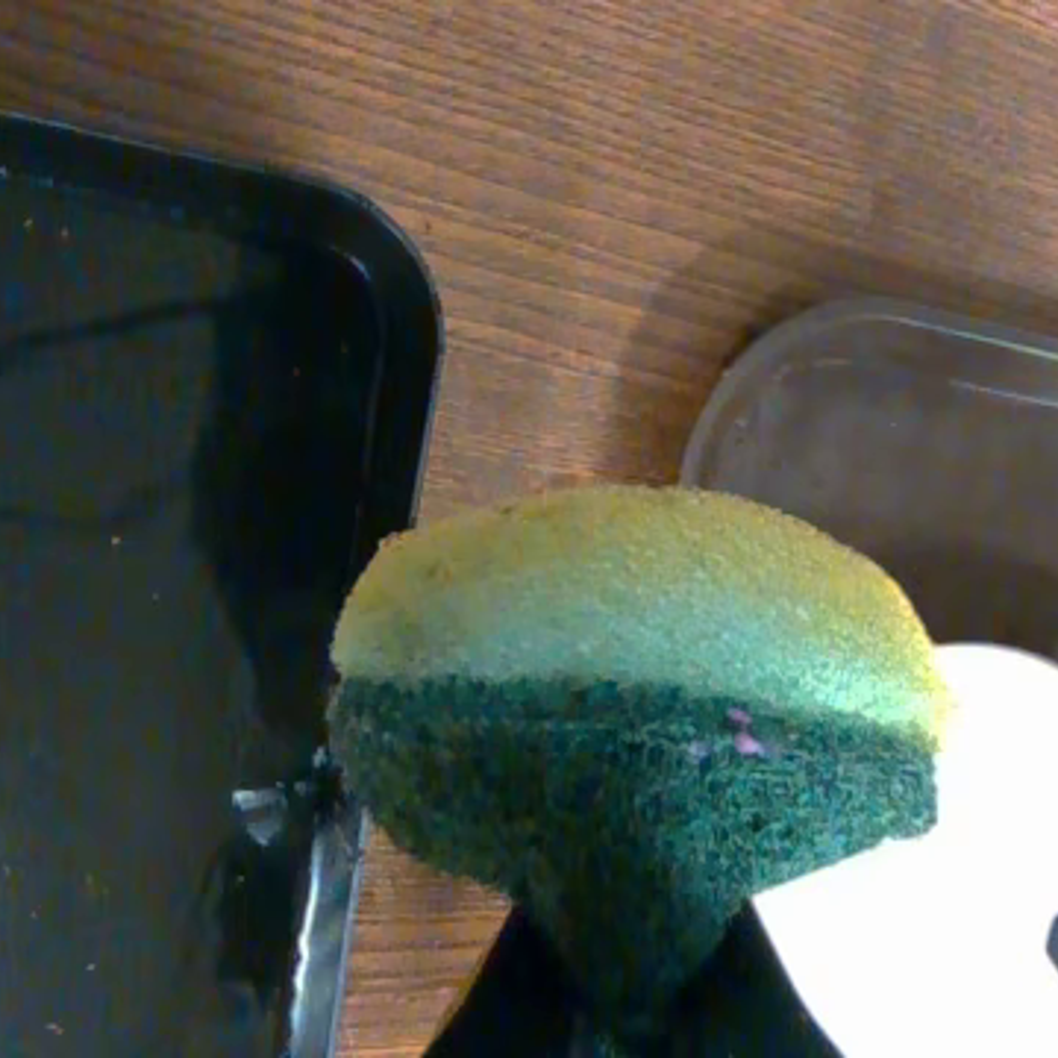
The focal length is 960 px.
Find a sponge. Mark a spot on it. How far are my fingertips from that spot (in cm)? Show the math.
Where the fingertips would meet: at (633, 868), depth ≈ 9.5 cm
Sponge: at (636, 715), depth ≈ 7.4 cm
Ahead = object depth − fingertip depth = 7.4 − 9.5 = -2.1 cm
Right of the fingertips ≈ 0.0 cm
Down from the fingertips ≈ -1.9 cm
Total distance = √(ahead² + right² + down²) = √((-2.1)² + 0.0² + (-1.9)²) = 2.8 cm
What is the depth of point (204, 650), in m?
0.206
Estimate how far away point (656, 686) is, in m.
0.075
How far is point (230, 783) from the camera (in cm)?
21.4
